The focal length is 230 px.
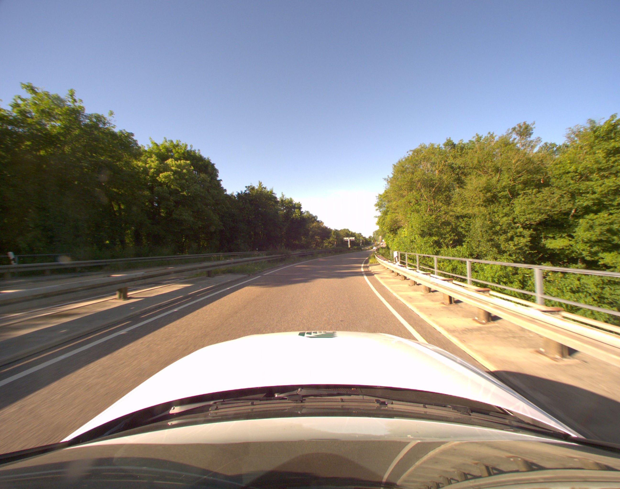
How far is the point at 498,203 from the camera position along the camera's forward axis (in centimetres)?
1477

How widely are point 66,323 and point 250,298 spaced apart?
3.56 meters

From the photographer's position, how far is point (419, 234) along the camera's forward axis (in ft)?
54.7

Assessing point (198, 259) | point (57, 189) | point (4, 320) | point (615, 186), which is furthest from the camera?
point (198, 259)

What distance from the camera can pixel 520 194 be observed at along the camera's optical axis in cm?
1322

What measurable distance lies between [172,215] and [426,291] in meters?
24.6

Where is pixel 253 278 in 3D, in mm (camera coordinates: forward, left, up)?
(10370, 2709, -1542)

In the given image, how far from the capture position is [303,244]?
60.9m

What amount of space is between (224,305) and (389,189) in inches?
642

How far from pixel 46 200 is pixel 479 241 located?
24.7 metres

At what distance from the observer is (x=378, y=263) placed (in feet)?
59.5

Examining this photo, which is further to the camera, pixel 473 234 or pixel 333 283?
pixel 473 234

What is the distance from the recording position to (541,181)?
47.6 ft

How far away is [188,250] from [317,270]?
20.0m

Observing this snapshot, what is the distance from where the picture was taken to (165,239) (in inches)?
852

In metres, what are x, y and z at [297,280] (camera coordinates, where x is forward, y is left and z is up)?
(9.98, 0.70, -1.58)

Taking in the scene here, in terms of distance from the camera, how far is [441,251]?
52.6 feet

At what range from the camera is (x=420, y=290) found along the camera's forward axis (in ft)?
24.1

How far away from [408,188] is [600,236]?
10.5 m

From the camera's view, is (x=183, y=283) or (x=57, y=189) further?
(x=57, y=189)

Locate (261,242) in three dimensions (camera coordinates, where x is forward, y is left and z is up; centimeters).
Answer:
(3943, 904, 7)

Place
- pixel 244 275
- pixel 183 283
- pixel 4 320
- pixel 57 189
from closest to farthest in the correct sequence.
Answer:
pixel 4 320, pixel 183 283, pixel 244 275, pixel 57 189

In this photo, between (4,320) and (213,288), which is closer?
(4,320)
